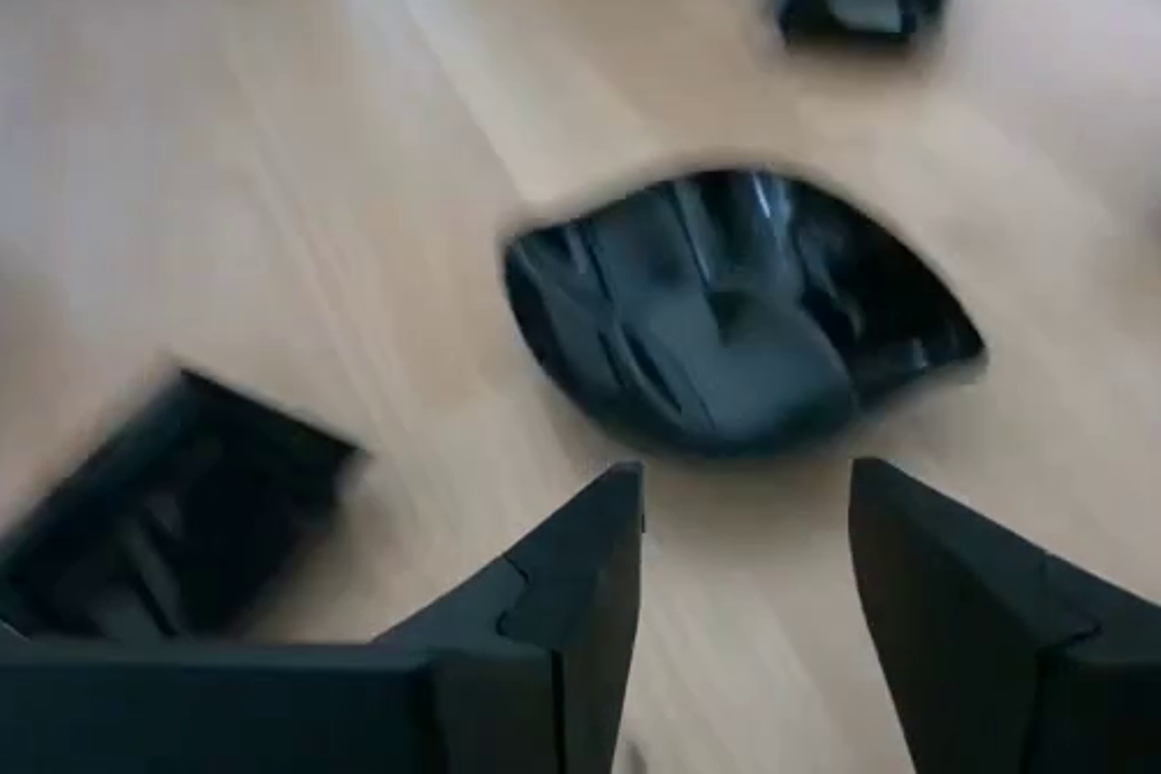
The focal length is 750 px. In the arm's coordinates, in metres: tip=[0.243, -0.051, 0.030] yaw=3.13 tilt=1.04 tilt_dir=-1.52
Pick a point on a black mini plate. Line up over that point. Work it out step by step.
Black mini plate: at (733, 314)
Going straight down, the gripper lands at: (744, 595)
Gap right in the image ≈ 0.001 m
Gap up in the image ≈ 0.054 m
Image right, in the arm's axes = (cos(yaw), sin(yaw)) = (cos(3.13), sin(3.13)) = (-1.000, 0.012)
Image up, in the arm's axes = (-sin(yaw), cos(yaw)) = (-0.012, -1.000)
Move = gap right × image right + gap up × image up = 0.001 × (-1.000, 0.012) + 0.054 × (-0.012, -1.000) = (-0.002, -0.054) m
New position = tip + move = (0.243, -0.051) + (-0.002, -0.054) = (0.241, -0.105) m
Distance to move = √((-0.002)² + (-0.054)²) = 0.054 m
Lined up already (within 0.02 m)? 0.054 ≥ 0.02, so no
